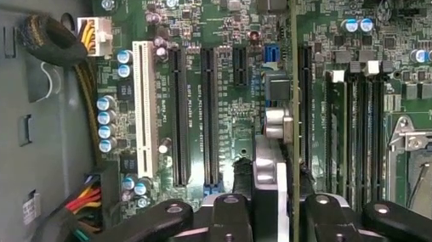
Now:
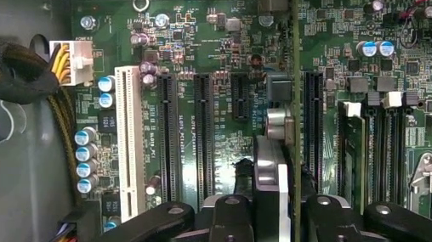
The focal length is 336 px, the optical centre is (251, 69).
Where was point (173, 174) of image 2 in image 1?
[182, 136]
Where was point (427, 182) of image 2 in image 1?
[403, 141]
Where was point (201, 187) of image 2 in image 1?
[206, 148]
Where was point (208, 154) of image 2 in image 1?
[213, 118]
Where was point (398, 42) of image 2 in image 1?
[377, 20]
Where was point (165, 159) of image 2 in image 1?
[175, 122]
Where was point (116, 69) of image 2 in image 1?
[134, 42]
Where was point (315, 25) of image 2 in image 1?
[305, 6]
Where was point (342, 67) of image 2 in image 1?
[328, 42]
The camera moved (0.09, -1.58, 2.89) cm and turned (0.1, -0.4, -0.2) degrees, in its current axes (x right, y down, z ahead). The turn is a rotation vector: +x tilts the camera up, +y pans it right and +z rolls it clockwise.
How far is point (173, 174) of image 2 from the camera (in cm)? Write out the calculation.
In image 1: (182, 136)
Lens distortion: small
Without the rotation = (182, 136) rotated by (-0.1, 0.4, 0.2) degrees = (184, 136)
Parallax in y = 136 - 174 = -38 px
Pixels from centre = 136 - 69 = 67 px
Depth = (focal length * move down - pixels from centre * move ahead) / parallax = (336 * (-1.58) - 67 * 2.89) / (-38) = (-530.88 - 193.63) / (-38) = -724.51 / (-38) = 19.1 cm
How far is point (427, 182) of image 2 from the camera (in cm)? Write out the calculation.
In image 1: (403, 141)
Lens distortion: small
Without the rotation = (403, 141) rotated by (-0.1, 0.4, 0.2) degrees = (406, 142)
Parallax in y = 142 - 182 = -40 px
Pixels from centre = 142 - 69 = 73 px
Depth = (focal length * move down - pixels from centre * move ahead) / parallax = (336 * (-1.58) - 73 * 2.89) / (-40) = (-530.88 - 210.97) / (-40) = -741.85 / (-40) = 18.5 cm
